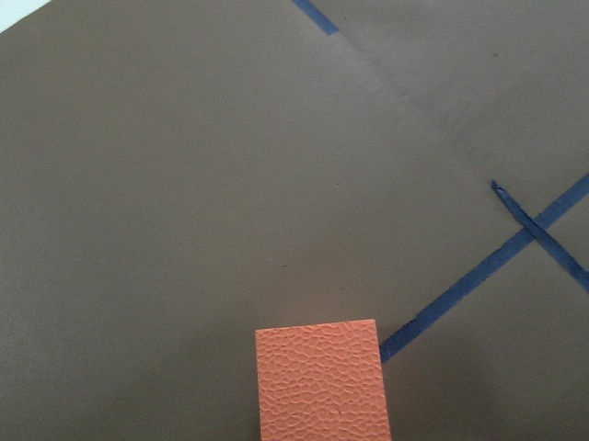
the surface at (409, 346) z-depth:
26.3 cm
distance camera to the surface at (477, 369):
25.6 cm
measured depth of the surface at (479, 107):
30.6 cm
range to the surface at (502, 223):
28.0 cm
the surface at (185, 401) vs the surface at (488, 37) farther:
The surface at (488, 37)
depth to the surface at (236, 38):
34.4 cm
the surface at (236, 38) / the surface at (185, 401) distance:
27.2 cm
the surface at (488, 37) to the surface at (479, 107) straight line:
6.1 cm
